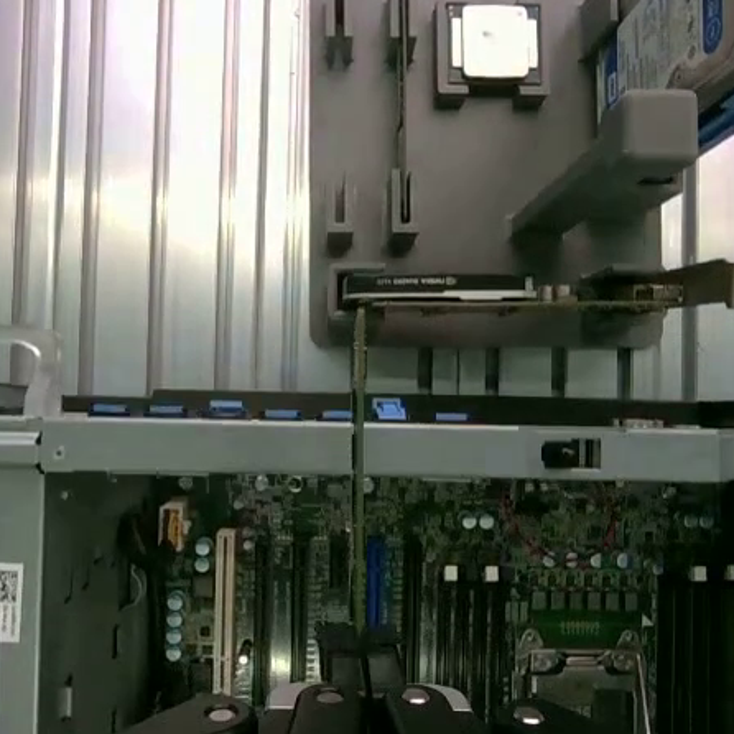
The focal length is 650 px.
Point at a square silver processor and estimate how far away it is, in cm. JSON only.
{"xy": [497, 40], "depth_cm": 36.6}
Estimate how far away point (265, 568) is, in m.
0.356
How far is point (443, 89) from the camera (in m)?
0.367
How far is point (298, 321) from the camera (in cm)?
37.8
